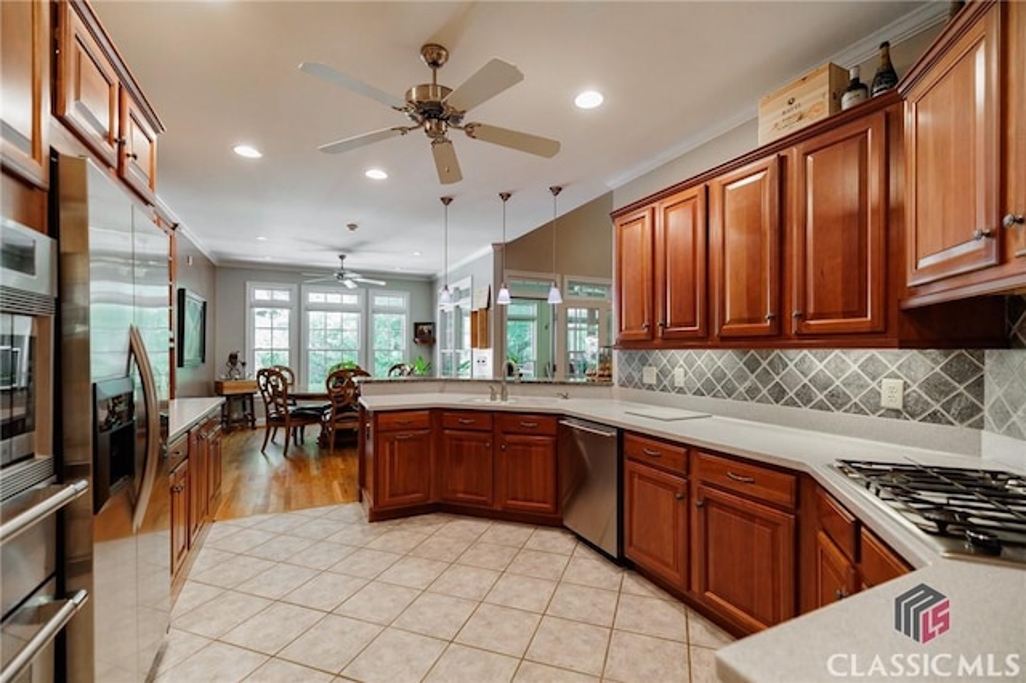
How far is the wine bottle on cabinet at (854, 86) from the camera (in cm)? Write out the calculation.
Opposite edges: (856, 65), (843, 110)
Physical size ≈ 20.0 cm
Size in pixels = √((856 − 843)² + (110 − 65)²) = 47 px
Focal length ≈ 450 px
Depth = focal length × physical size / size in pixels = 450 × 20.0 / 47 = 191.5 cm
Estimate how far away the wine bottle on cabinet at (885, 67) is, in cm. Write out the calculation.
Opposite edges: (888, 41), (875, 95)
Physical size ≈ 23.5 cm
Size in pixels = √((888 − 875)² + (95 − 41)²) = 56 px
Depth = focal length × physical size / size in pixels = 450 × 23.5 / 56 = 188.8 cm
